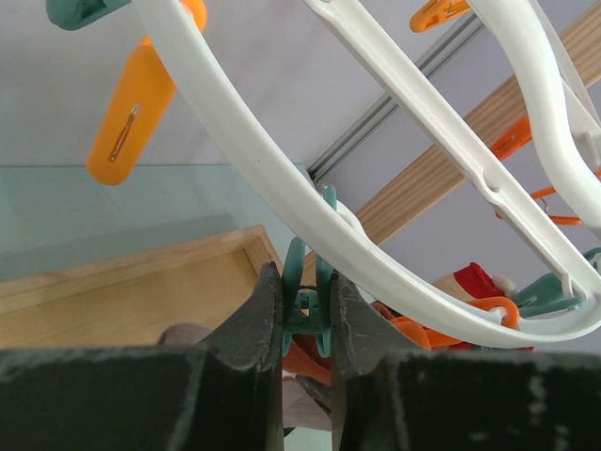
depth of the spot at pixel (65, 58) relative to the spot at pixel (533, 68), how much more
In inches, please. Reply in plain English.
Estimated 8.9 inches.
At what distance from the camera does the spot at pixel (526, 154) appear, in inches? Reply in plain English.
Around 25.3 inches.
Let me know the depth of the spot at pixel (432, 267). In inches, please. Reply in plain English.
Estimated at 30.3 inches.
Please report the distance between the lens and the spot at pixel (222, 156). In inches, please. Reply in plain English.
I'd estimate 27.6 inches.
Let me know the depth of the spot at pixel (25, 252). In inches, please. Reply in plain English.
Close to 18.2 inches.
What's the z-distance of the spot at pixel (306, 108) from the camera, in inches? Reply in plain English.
I'd estimate 27.3 inches.
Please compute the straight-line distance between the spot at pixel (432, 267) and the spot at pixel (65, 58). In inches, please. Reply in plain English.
About 25.9 inches apart.
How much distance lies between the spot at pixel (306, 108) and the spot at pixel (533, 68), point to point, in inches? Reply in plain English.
Just about 21.0 inches.
